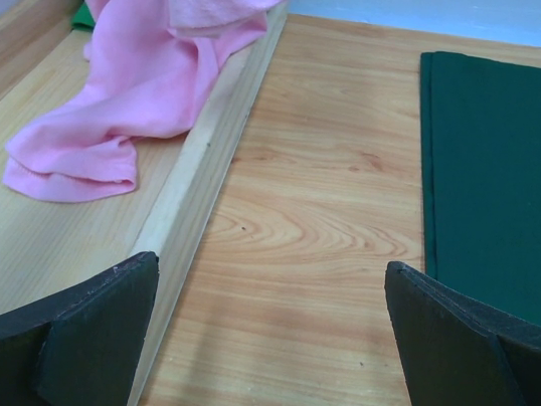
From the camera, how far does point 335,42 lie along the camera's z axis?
44.5 cm

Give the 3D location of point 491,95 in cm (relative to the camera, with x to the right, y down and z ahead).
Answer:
(21.2, -10.3, 37.7)

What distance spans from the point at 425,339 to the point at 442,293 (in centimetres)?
1.4

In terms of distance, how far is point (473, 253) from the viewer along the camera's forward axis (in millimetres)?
263

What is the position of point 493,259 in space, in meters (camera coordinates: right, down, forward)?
(0.149, 0.038, 0.259)

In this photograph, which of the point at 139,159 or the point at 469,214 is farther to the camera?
the point at 139,159

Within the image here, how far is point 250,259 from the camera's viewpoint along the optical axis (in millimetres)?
259

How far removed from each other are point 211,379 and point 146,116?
194 mm

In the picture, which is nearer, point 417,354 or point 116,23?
point 417,354

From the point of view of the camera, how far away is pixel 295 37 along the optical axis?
1.476ft

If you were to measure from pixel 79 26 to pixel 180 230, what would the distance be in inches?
12.92

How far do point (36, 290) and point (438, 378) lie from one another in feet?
0.757

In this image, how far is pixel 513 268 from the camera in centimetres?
25.5

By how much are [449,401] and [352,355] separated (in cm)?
13.3

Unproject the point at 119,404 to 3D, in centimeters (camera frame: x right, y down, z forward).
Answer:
(-4.5, 6.0, 11.3)

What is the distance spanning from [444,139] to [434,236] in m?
0.108

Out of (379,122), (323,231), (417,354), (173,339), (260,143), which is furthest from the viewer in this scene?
(379,122)

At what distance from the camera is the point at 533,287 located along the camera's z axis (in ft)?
0.806

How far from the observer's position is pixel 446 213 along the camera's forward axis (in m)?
0.285

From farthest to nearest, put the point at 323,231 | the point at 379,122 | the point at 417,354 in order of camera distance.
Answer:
the point at 379,122
the point at 323,231
the point at 417,354

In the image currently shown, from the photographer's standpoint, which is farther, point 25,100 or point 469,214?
point 25,100

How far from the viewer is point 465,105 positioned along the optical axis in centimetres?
36.7

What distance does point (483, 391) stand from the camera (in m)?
0.078
